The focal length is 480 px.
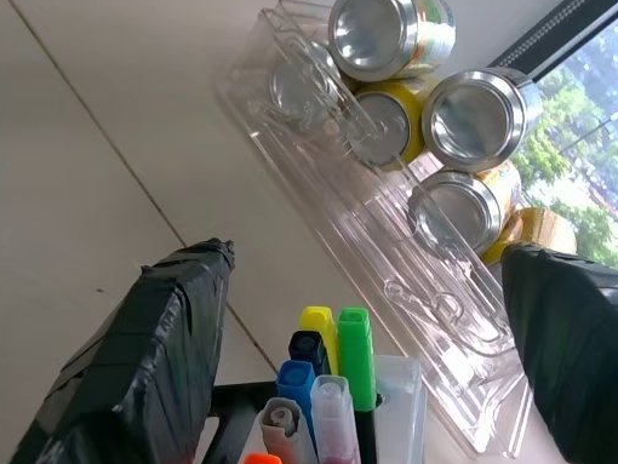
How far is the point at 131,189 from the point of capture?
25.2cm

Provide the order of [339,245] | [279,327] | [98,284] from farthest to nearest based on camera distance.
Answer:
[339,245] > [279,327] > [98,284]

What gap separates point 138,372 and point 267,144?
288 mm

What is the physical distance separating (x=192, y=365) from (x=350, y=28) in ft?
0.857

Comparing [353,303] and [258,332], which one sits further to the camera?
[353,303]

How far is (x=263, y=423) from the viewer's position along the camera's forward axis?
11.3cm

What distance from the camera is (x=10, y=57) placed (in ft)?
0.811

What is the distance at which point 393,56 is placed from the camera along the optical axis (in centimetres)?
28.2

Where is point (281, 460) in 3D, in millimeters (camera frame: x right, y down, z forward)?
(-6, 53, 111)

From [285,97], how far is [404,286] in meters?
0.150

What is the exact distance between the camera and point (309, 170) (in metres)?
0.329

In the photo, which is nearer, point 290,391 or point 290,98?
point 290,391

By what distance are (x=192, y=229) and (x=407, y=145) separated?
0.463ft

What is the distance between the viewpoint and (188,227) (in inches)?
10.40

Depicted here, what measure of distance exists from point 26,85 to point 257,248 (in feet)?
0.499

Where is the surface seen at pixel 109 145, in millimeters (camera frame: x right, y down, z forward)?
(-108, -47, 259)

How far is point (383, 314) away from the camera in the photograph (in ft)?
1.086

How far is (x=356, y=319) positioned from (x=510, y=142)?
0.179 metres

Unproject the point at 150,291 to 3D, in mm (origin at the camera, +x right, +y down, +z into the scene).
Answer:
(-24, 9, 72)

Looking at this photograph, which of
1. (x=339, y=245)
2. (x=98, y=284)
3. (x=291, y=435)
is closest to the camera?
(x=291, y=435)

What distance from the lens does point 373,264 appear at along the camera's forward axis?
334mm

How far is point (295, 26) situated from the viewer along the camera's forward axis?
295 mm

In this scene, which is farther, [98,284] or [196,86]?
[196,86]
